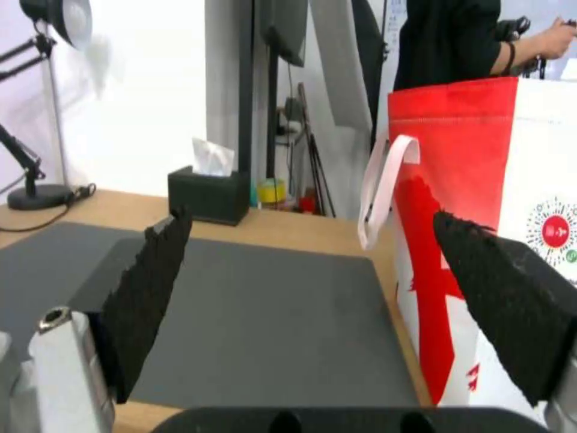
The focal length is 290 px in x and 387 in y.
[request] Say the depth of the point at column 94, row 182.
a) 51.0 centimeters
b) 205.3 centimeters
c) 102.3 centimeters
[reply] c
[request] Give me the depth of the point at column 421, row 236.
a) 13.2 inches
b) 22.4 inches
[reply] a
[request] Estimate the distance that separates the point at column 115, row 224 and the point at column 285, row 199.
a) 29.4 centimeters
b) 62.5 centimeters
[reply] b
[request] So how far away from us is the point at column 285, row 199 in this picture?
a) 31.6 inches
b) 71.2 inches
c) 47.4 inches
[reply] c
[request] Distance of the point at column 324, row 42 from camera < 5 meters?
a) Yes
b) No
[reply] a
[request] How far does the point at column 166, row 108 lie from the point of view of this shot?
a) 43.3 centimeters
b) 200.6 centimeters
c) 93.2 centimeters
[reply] c
